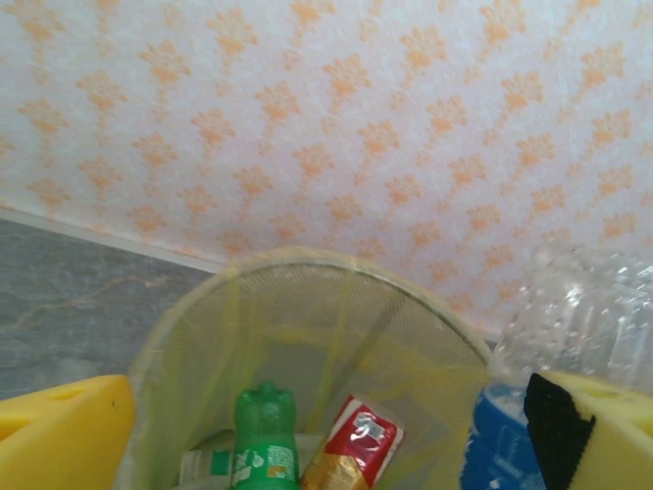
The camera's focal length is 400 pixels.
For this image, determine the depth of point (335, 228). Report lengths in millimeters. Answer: 648 mm
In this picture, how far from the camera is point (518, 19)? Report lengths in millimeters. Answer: 453 mm
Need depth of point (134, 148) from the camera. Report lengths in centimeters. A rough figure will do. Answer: 56 cm
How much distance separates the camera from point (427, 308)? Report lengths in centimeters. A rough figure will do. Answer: 33 cm
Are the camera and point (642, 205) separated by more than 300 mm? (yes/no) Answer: Yes
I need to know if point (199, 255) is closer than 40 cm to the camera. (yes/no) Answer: No
